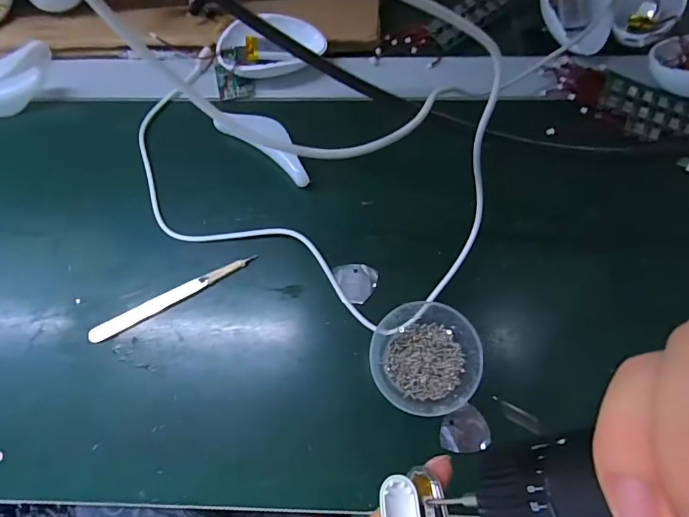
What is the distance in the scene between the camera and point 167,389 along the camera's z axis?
31.1cm

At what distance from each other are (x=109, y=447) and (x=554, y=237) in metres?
0.347

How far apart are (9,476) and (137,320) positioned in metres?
0.127

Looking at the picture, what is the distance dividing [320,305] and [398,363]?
0.069 m

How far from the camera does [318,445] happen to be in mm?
301

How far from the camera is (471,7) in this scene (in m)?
0.396

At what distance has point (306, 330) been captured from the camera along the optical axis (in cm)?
31.9

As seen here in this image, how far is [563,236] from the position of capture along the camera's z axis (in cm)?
34.4

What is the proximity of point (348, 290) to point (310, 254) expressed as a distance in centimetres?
3.7

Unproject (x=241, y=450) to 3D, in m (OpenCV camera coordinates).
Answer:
(-0.068, 0.128, 0.302)

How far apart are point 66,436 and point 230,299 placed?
14.0 cm

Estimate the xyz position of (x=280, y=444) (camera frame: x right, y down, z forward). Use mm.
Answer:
(-43, 124, 303)

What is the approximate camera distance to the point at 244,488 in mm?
295

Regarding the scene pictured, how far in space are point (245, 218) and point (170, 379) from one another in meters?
0.128

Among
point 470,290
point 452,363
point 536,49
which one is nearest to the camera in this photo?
point 452,363

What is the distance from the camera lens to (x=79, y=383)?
31.4 centimetres

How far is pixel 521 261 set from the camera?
33.8cm

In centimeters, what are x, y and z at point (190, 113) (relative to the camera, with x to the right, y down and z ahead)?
(-12.3, -11.6, 36.3)

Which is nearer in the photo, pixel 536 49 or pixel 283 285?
pixel 283 285

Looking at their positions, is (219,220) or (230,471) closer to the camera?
(230,471)

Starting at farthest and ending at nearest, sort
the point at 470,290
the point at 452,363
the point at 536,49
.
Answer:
the point at 536,49 → the point at 470,290 → the point at 452,363

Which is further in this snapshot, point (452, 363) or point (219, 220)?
point (219, 220)

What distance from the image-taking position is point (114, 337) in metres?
0.322
